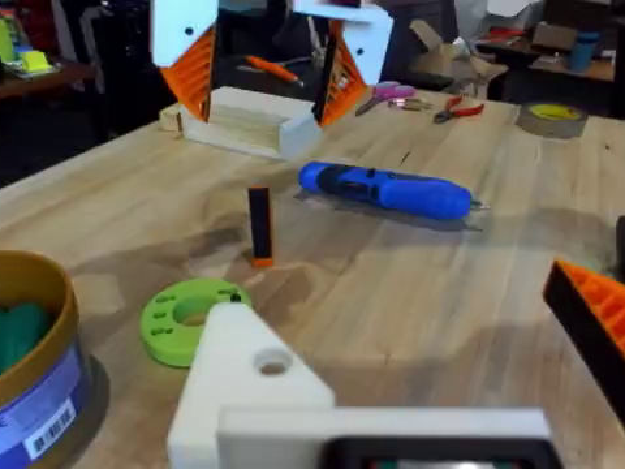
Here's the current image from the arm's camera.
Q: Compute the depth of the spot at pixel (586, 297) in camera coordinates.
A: 6.5 inches
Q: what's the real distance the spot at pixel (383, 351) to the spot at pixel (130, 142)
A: 21.3 inches
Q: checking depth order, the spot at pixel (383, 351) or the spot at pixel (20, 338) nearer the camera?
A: the spot at pixel (20, 338)
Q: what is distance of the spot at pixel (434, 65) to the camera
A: 78.6 inches
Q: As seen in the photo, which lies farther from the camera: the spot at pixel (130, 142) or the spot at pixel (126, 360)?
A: the spot at pixel (130, 142)
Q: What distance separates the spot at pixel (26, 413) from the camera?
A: 9.9 inches
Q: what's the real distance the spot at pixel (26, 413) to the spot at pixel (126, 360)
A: 4.7 inches
